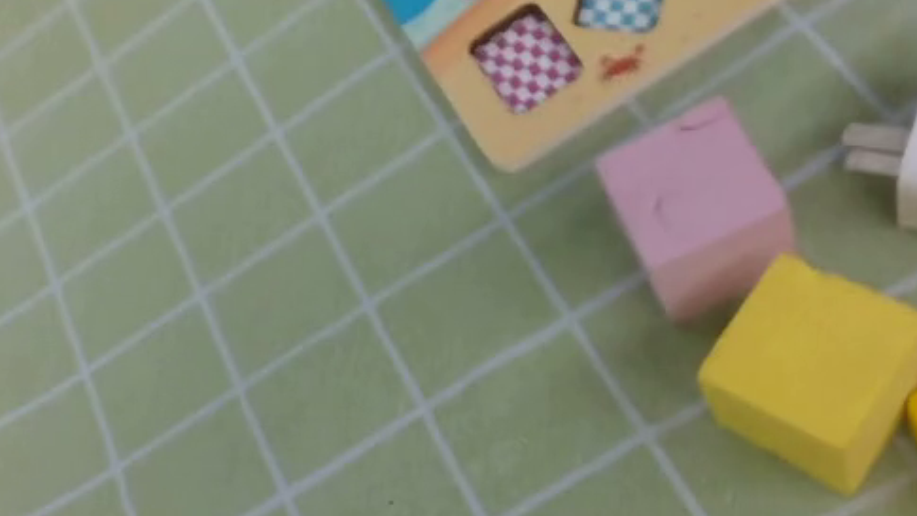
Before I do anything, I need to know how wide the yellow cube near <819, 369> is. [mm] 44
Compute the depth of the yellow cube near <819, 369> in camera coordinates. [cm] 25.7
